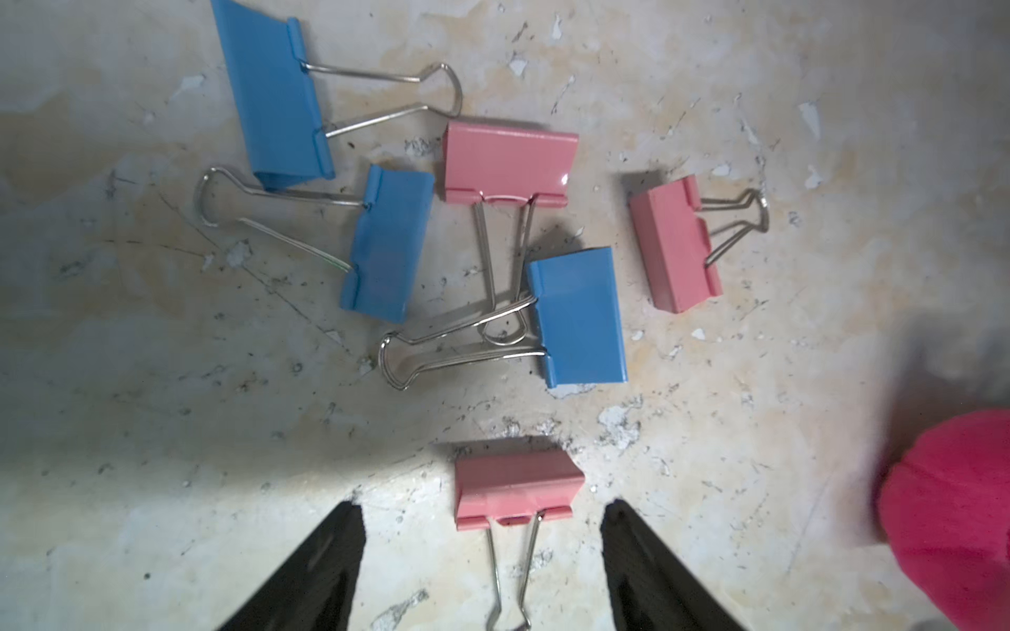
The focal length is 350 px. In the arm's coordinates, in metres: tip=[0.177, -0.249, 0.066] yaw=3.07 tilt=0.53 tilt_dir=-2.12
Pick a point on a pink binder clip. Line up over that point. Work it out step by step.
Pink binder clip: pixel (678, 255)
Going straight down, the gripper lands at: (455, 444)
Gap right in the image: about 0.093 m
Gap up in the image: about 0.076 m
Image right, in the arm's axes = (cos(yaw), sin(yaw)) = (cos(3.07), sin(3.07)) = (-0.997, 0.072)
Image up, in the arm's axes = (-sin(yaw), cos(yaw)) = (-0.072, -0.997)
Move = gap right * image right + gap up * image up = 0.093 * (-0.997, 0.072) + 0.076 * (-0.072, -0.997) = (-0.098, -0.069) m
Target = tip + move = (0.177, -0.249) + (-0.098, -0.069) = (0.079, -0.318) m
Length of the move = sqrt((-0.098)^2 + (-0.069)^2) = 0.120 m
Already lined up (within 0.02 m)? 0.120 >= 0.02, so no
